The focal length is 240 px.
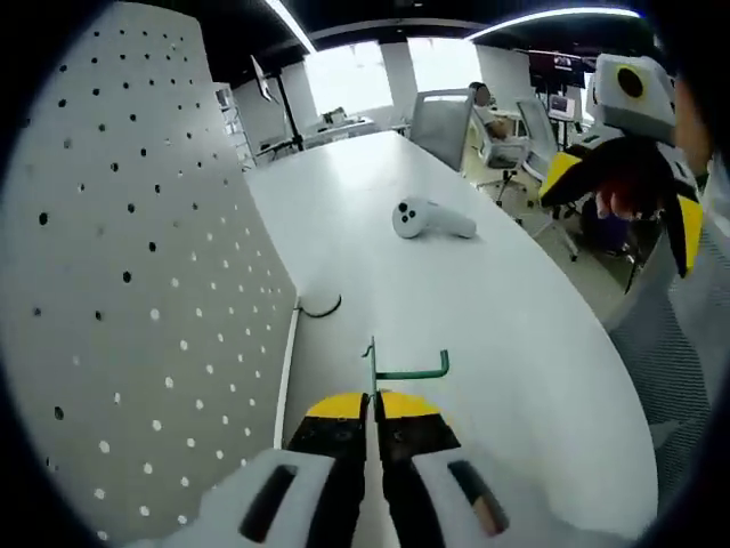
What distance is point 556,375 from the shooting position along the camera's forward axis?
0.526 feet

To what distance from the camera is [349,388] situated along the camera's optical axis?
0.676ft

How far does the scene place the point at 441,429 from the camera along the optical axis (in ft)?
0.219

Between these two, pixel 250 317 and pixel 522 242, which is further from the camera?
pixel 522 242

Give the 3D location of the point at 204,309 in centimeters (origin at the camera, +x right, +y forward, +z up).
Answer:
(-10.7, 13.1, -2.0)

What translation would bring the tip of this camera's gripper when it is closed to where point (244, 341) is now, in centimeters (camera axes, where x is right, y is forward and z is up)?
(-9.6, 4.6, 0.1)

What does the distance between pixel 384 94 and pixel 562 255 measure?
5035 millimetres

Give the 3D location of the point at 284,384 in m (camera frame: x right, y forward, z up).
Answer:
(-0.084, 0.215, -0.105)

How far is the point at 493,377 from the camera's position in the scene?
182 mm

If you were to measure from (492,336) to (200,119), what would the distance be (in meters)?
0.331

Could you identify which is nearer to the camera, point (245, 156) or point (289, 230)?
point (289, 230)

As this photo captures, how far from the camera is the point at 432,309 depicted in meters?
0.257

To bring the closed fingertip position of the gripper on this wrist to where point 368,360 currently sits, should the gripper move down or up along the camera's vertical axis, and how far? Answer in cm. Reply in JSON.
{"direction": "down", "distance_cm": 2.9}

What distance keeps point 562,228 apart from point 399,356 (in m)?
1.737

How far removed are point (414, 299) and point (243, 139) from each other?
4644 mm

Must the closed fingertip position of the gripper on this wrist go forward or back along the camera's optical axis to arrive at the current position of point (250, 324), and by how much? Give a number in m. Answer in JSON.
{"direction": "forward", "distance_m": 0.059}

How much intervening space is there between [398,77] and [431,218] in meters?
5.758

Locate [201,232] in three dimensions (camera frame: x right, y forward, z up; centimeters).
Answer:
(-11.7, 13.7, 3.3)

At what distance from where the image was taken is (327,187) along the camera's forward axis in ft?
2.155

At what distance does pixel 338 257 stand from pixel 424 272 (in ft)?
0.453

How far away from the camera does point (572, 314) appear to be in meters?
0.199

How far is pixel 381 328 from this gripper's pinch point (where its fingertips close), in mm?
129

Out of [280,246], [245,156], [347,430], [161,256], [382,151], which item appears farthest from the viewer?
[245,156]

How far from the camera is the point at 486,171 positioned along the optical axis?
247.0cm

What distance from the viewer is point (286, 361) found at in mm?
235

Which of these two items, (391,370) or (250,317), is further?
(391,370)

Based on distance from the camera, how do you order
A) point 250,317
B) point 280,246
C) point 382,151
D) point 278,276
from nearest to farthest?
point 250,317 → point 278,276 → point 280,246 → point 382,151
